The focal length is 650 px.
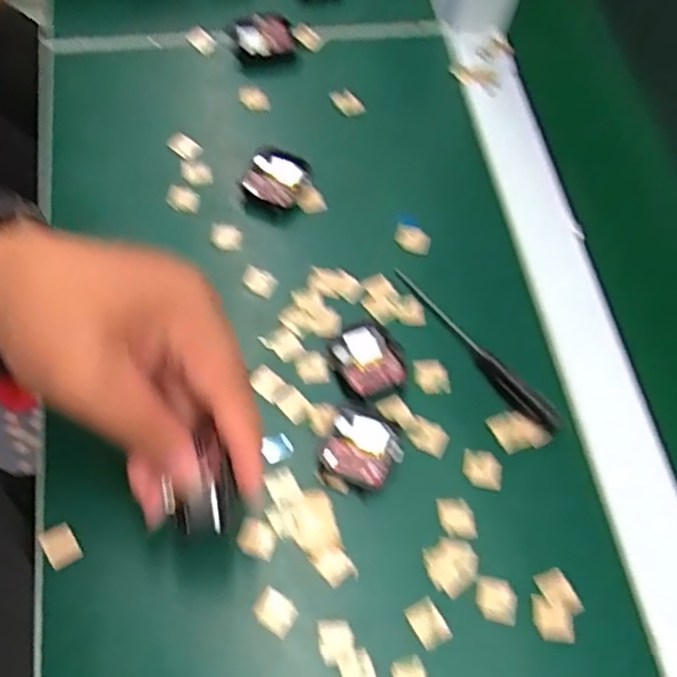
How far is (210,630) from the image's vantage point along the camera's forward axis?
30.0 cm

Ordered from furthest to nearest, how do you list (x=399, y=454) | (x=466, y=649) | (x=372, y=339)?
(x=372, y=339), (x=399, y=454), (x=466, y=649)

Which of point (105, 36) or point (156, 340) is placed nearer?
point (156, 340)

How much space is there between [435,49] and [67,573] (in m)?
0.456

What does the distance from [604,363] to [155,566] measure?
0.943 ft

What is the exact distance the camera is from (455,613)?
314mm

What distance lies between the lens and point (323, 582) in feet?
1.031

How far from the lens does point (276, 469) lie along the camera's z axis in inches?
13.64

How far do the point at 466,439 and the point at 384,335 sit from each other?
0.077 meters

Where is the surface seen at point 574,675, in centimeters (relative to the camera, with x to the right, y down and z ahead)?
(11.5, 16.4, 30.4)

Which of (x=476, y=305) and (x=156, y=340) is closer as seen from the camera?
(x=156, y=340)

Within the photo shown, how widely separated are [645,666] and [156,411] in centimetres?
26.7

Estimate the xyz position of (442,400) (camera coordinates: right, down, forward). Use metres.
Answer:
(0.059, 0.037, 0.379)

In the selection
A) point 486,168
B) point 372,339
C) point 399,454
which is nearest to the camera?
point 399,454

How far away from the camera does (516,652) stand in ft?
1.005

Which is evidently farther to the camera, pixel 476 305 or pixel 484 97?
pixel 484 97

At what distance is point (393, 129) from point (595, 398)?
0.236m

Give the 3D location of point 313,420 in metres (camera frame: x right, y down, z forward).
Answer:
(-0.014, 0.047, 0.364)

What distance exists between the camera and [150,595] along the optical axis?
30.5 cm

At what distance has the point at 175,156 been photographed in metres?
0.461

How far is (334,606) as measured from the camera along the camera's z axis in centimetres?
30.8

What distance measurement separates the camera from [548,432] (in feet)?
1.210

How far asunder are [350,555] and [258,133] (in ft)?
1.002
